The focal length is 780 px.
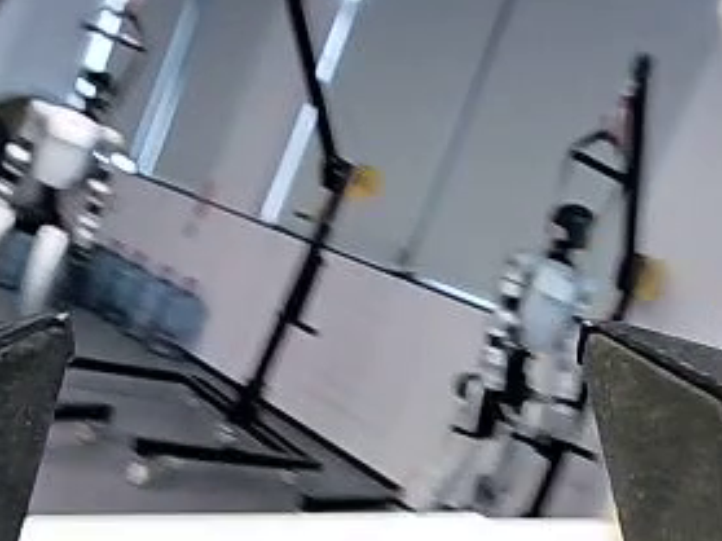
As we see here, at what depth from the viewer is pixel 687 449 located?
0.247 ft

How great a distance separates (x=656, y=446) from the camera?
0.269 ft

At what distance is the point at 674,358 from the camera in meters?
0.08

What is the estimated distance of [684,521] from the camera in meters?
0.07

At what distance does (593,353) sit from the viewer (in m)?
0.10
